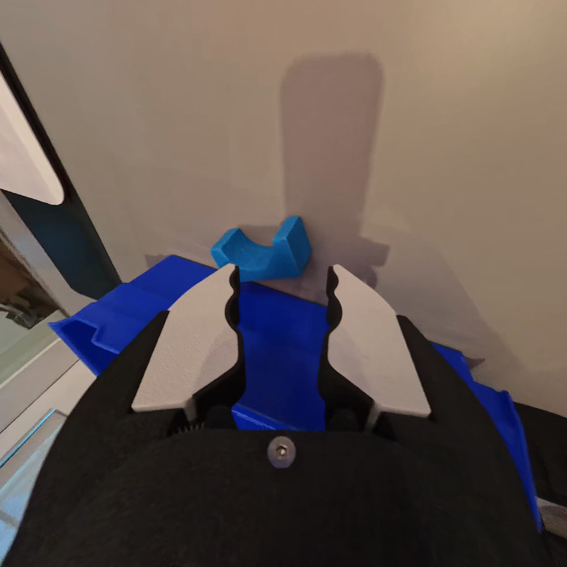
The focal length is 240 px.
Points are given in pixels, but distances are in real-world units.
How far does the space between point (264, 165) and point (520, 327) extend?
0.197m

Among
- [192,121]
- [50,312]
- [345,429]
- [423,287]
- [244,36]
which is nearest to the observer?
[345,429]

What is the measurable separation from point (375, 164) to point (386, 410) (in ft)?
0.388

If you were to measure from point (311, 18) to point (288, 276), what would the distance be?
0.122 m

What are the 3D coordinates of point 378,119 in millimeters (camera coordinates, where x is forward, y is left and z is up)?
(115, -45, 79)

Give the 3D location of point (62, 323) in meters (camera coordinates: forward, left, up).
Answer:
(0.155, 0.141, -0.025)

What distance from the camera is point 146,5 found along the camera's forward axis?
116mm

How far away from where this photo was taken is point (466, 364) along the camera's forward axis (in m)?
0.180

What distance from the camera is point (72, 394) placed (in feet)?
8.308

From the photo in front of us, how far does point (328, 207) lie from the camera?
151 millimetres

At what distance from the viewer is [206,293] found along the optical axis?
0.336 ft

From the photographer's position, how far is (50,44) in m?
0.143

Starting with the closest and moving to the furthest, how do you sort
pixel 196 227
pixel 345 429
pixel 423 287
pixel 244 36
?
pixel 345 429
pixel 244 36
pixel 423 287
pixel 196 227

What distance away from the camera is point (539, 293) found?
0.464 feet

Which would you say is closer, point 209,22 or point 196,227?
point 209,22

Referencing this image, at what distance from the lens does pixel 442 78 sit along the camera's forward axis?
0.327ft

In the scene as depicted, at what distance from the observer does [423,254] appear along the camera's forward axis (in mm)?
150

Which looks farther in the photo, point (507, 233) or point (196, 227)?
point (196, 227)

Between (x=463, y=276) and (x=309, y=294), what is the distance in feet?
0.349

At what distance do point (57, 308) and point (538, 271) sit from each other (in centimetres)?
377.3

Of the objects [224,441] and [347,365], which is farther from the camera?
[347,365]

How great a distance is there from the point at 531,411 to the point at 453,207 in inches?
7.80

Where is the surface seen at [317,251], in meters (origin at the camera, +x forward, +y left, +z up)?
(0.175, -0.024, 0.024)
